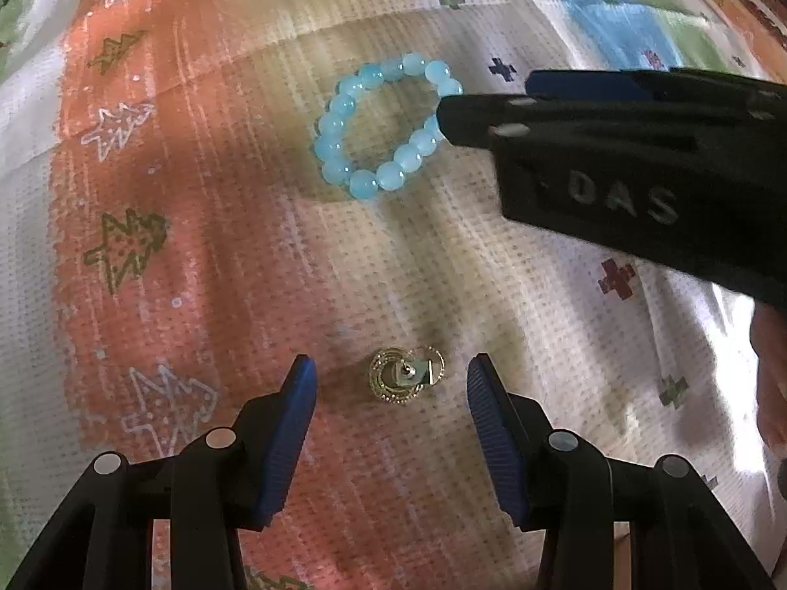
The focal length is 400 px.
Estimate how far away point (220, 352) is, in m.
0.131
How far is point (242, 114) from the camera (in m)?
0.159
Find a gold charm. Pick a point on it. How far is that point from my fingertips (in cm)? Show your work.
Where the fingertips would meet: pixel (390, 372), depth ~ 13.1 cm
Gold charm: pixel (400, 374), depth ~ 13.6 cm
Ahead = object depth - fingertip depth = 13.6 - 13.1 = 0.5 cm
Right of the fingertips ~ 0.3 cm
Down from the fingertips ~ 0.2 cm
Total distance = sqrt(ahead**2 + right**2 + down**2) = sqrt(0.5**2 + 0.3**2 + 0.2**2) = 0.6 cm
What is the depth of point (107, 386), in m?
0.119
